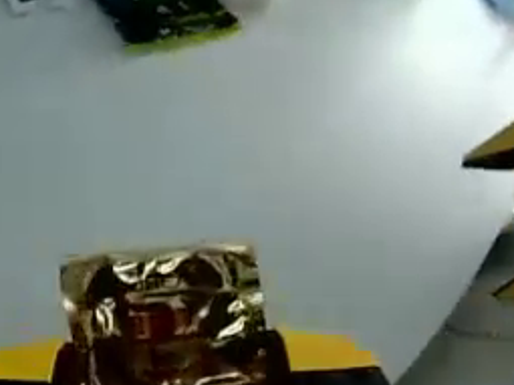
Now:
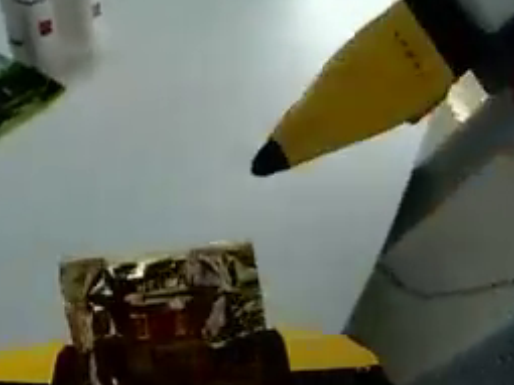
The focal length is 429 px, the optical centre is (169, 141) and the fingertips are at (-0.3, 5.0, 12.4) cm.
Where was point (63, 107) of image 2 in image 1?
[234, 44]
